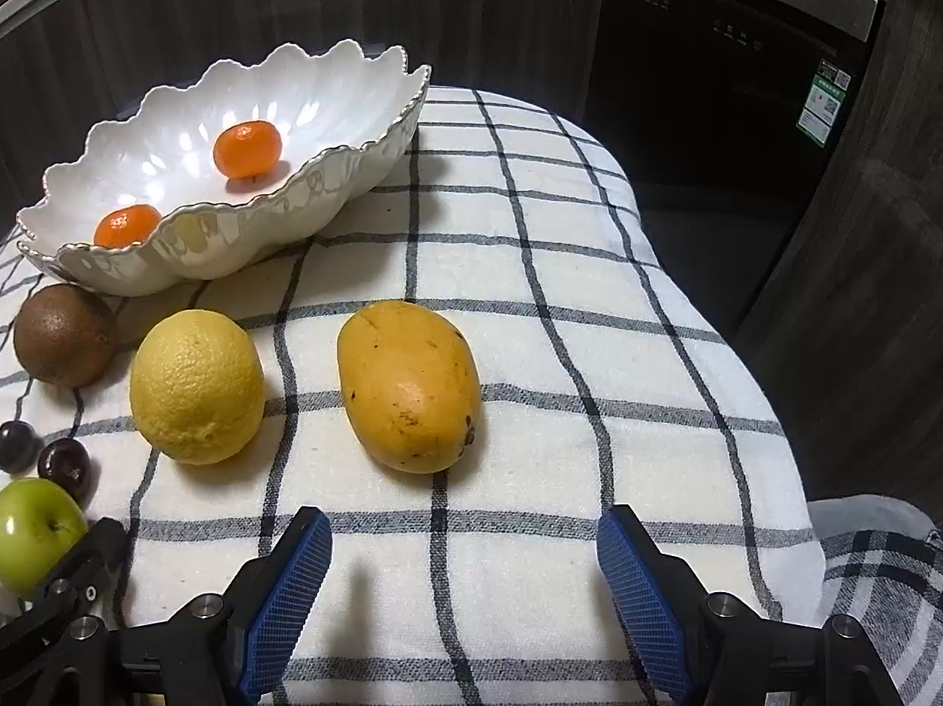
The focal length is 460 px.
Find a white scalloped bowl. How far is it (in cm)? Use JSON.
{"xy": [341, 108], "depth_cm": 30.1}
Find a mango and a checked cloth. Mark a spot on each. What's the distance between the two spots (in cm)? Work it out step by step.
Mango: at (408, 372), depth ≈ 14.8 cm
Checked cloth: at (462, 693), depth ≈ 12.1 cm
Offset in the image plane ≈ 10.1 cm
Depth offset = 14.8 - 12.1 = 2.7 cm
Straight-line distance = √(offset in the image plane² + depth offset²) = √(10.1² + 2.7²) = 10.5 cm
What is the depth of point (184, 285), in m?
0.224
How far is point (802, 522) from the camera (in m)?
0.151
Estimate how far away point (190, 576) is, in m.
0.136
